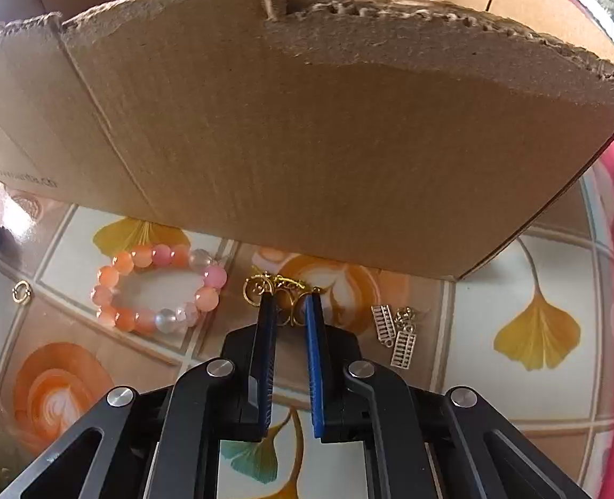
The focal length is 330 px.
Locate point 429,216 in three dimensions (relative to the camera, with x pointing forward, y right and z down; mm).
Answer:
(96, 38, -10)

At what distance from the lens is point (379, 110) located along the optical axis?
63 mm

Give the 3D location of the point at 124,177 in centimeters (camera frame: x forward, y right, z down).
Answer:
(10.8, -6.8, -2.6)

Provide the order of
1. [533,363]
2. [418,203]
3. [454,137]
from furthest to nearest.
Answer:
[533,363] > [418,203] > [454,137]

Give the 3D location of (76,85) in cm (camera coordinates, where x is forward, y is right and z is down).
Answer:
(6.5, -6.3, -4.4)

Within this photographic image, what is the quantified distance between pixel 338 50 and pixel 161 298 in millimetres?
115

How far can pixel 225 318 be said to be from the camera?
0.411 ft

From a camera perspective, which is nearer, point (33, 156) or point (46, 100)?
point (46, 100)

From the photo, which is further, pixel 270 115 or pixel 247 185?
pixel 247 185

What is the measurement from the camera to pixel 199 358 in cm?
11.8

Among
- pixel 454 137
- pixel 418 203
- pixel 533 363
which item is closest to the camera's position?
pixel 454 137

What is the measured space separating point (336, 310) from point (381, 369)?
1.88 inches

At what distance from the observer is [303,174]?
0.292 feet

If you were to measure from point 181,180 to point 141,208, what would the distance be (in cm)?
4.0

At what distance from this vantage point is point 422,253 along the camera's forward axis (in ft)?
0.387

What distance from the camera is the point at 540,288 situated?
0.427 ft

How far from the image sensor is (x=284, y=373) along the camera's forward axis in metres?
0.117

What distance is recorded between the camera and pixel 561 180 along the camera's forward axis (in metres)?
0.067

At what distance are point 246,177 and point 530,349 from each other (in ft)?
0.457

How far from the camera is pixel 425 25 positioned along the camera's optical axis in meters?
0.043

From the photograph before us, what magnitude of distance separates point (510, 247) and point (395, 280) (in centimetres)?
6.5
